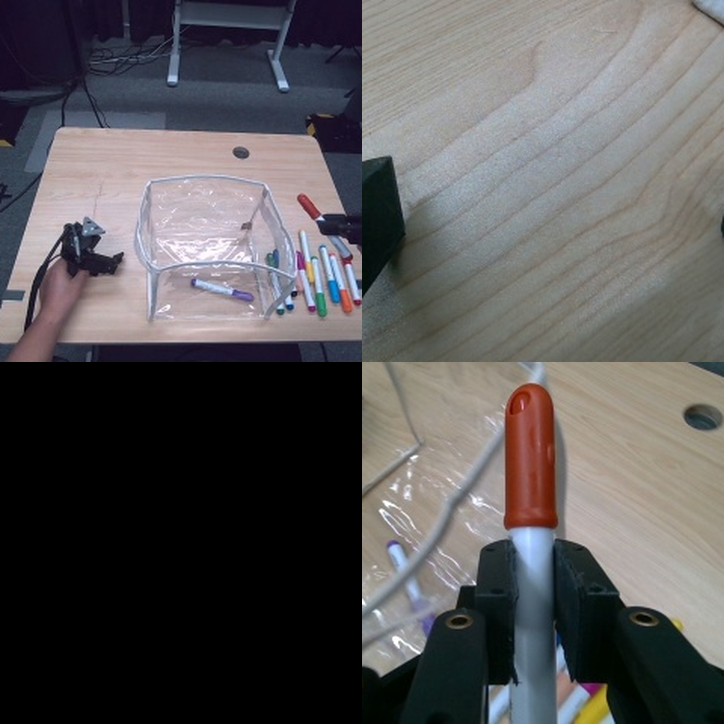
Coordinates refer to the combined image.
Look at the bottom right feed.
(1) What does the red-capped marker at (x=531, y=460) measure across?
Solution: 17 millimetres
